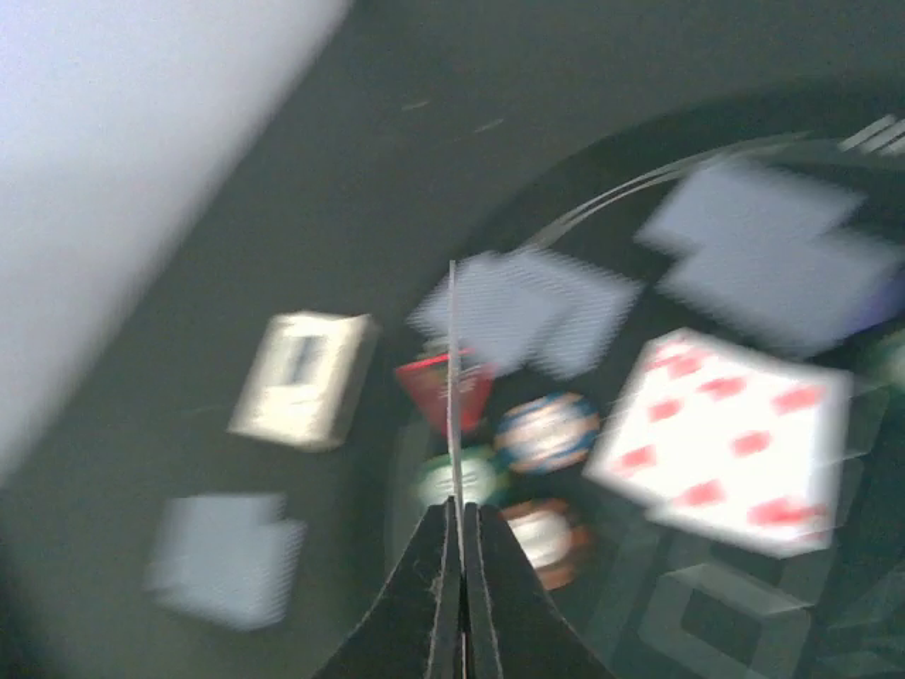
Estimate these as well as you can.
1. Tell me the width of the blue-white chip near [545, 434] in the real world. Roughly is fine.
~39 mm
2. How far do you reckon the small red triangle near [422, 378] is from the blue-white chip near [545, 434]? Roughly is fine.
~91 mm
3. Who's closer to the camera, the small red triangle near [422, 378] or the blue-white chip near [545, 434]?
the blue-white chip
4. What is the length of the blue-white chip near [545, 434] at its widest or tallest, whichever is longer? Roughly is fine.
~60 mm
